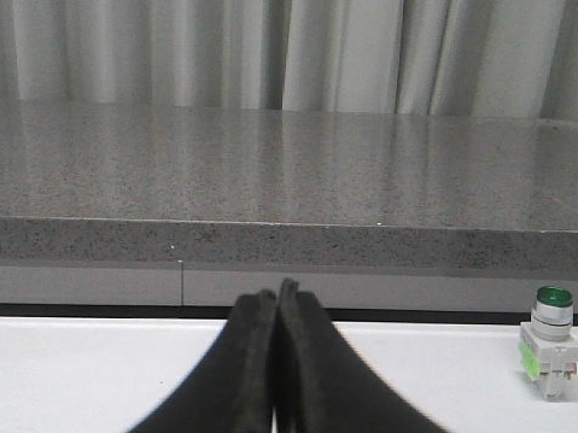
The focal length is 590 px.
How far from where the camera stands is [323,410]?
76 millimetres

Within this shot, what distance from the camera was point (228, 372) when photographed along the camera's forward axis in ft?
0.290

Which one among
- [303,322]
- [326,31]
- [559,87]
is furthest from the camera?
[559,87]

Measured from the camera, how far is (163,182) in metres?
0.632

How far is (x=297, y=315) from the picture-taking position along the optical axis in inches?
4.38

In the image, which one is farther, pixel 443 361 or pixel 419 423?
pixel 443 361

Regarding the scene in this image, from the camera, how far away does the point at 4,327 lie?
1.724ft

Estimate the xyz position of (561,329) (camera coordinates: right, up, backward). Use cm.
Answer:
(19.8, -8.2, -44.3)

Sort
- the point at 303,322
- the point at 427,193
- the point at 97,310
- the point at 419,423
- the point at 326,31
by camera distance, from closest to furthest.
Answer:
the point at 419,423 < the point at 303,322 < the point at 97,310 < the point at 427,193 < the point at 326,31

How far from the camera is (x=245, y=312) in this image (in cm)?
11.2

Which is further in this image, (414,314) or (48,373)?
(414,314)

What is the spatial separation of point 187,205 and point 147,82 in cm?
66.6

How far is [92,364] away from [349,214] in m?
0.259

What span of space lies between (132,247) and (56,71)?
0.740 meters

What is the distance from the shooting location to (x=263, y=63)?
110.4 centimetres

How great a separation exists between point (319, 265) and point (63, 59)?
0.823 m

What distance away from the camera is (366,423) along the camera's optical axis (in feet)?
0.237

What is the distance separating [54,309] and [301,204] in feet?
0.827

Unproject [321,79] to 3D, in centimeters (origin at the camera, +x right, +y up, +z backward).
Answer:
(6.3, 26.8, -114.6)

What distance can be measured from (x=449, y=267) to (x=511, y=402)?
0.129 m

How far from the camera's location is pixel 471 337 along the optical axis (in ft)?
1.782

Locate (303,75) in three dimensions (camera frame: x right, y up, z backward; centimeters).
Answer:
(2.8, 27.0, -112.1)

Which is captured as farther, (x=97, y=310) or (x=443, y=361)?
(x=97, y=310)
